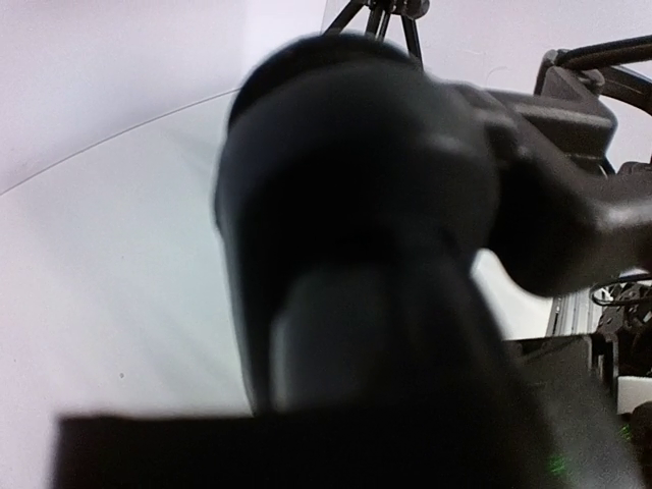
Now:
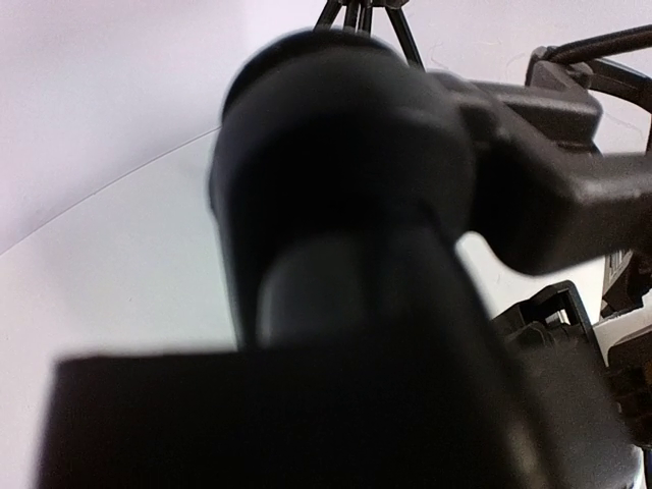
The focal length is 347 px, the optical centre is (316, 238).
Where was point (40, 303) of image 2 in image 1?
[26, 255]
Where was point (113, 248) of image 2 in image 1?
[104, 205]
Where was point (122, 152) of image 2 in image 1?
[114, 112]
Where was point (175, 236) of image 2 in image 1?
[168, 199]
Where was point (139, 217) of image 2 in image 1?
[130, 178]
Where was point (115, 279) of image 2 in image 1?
[107, 236]
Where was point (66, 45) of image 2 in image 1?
out of view
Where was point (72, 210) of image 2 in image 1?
[60, 165]
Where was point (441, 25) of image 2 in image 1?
[434, 30]
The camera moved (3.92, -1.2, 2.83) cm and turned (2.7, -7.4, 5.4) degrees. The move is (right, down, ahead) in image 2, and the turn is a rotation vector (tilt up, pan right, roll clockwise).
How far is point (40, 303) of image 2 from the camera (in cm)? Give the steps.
In image 1: (26, 255)
Lens distortion: too large to triangulate
Depth ≈ 33.0 cm
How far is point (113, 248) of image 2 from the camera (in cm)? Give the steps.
In image 1: (104, 205)
Lens distortion: too large to triangulate
Depth ≈ 40.0 cm
